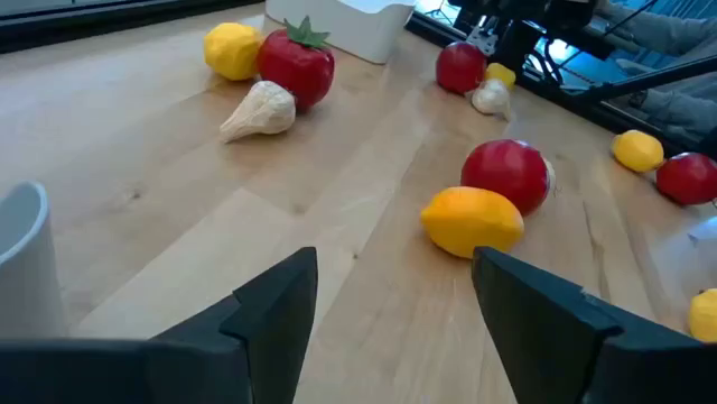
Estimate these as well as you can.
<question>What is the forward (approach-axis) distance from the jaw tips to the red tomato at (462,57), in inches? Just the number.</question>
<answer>16.7</answer>
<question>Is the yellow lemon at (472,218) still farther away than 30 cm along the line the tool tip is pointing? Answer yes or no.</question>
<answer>no</answer>
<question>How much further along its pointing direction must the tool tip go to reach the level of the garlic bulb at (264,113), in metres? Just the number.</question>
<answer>0.186</answer>
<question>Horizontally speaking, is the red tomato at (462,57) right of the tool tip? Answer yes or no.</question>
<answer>yes</answer>
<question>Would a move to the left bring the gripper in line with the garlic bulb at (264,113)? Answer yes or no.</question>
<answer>yes</answer>
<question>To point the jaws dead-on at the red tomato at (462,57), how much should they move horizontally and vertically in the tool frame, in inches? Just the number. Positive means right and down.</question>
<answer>[4.8, -3.0]</answer>
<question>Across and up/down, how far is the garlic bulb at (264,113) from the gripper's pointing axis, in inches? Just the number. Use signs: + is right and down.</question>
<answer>[-3.3, -1.1]</answer>
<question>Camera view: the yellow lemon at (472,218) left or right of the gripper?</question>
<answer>right</answer>
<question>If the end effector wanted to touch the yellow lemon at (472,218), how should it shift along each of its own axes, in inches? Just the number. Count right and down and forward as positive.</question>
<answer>[2.5, 1.4, 5.0]</answer>
